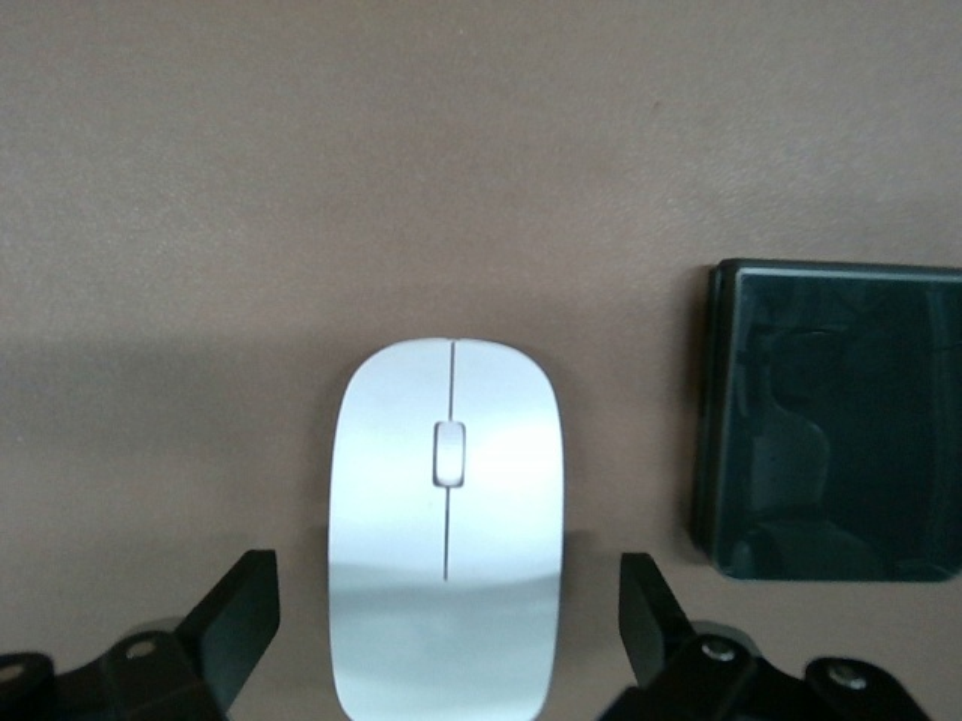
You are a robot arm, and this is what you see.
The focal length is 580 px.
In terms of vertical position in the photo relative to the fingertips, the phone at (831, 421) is further up.
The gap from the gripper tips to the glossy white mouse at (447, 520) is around 1.6 in.
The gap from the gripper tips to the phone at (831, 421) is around 4.4 in.
